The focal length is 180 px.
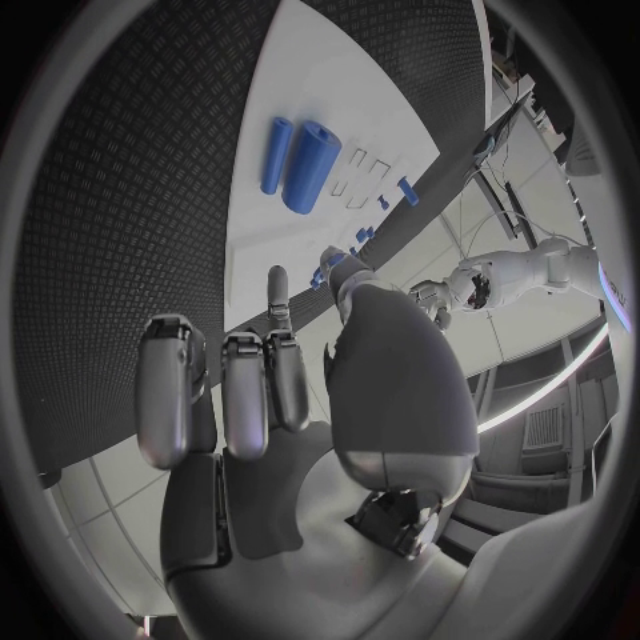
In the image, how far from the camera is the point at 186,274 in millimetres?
158

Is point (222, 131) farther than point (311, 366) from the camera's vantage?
No

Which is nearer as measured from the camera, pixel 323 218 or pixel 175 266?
pixel 175 266

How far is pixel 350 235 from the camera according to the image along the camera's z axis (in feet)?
1.145

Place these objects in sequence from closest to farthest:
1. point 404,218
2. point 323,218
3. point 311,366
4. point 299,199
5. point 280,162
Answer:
point 280,162 < point 299,199 < point 323,218 < point 404,218 < point 311,366

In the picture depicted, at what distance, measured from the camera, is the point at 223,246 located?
6.68 inches

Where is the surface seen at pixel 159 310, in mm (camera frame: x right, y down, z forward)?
(-182, -7, 160)

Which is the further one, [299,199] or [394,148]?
[394,148]

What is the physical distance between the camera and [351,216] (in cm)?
28.2

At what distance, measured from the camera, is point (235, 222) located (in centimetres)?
14.8

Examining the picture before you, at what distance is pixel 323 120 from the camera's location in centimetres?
11.4

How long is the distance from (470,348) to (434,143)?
1.503 metres

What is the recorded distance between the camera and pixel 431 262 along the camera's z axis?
4.487ft

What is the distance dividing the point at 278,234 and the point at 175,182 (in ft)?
0.429

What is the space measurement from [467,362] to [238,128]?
1796 millimetres

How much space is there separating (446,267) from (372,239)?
1.261 m

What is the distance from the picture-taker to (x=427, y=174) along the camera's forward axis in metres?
0.331

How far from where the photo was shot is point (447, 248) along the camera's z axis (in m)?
1.253

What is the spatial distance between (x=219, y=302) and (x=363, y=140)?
25.2 centimetres

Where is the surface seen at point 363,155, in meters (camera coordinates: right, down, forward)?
(0.050, -0.139, 0.158)

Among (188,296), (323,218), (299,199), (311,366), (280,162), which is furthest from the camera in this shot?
(311,366)

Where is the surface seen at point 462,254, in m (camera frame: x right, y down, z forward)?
(1.223, -0.430, 1.182)

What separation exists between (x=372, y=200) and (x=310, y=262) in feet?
0.479
